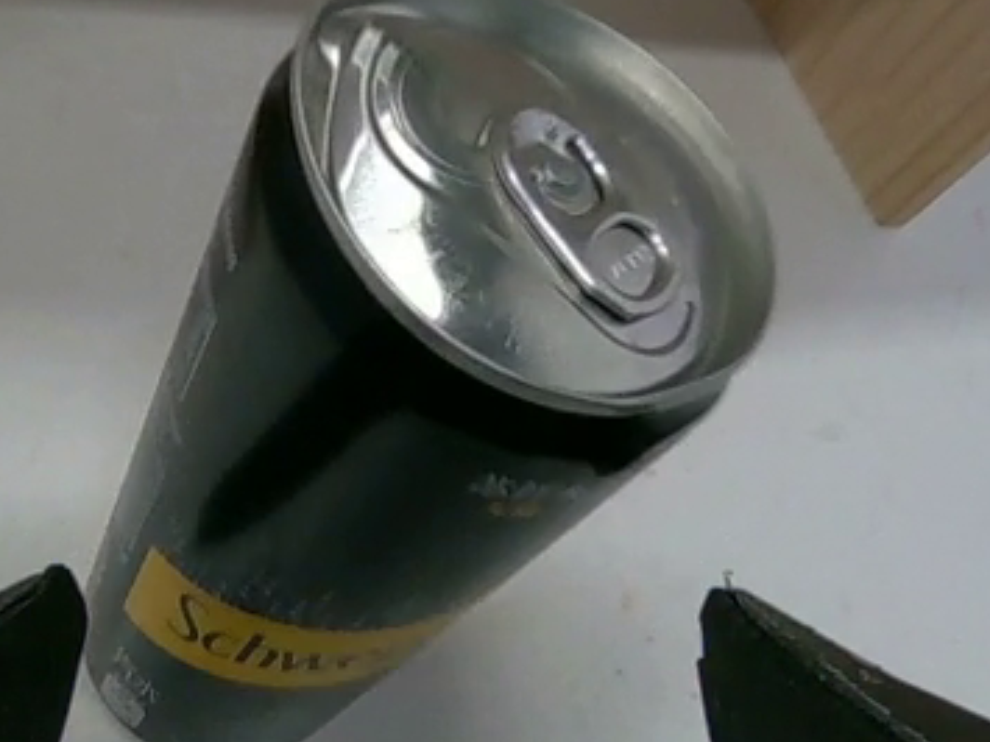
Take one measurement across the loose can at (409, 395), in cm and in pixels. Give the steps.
Real size ≈ 5.3 cm
Endpoints: (184, 314), (632, 476)
Size in the image = √((632 - 184)² + (476 - 314)²) = 476 px
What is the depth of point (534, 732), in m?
0.24
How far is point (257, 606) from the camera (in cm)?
14.2
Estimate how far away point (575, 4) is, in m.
0.38
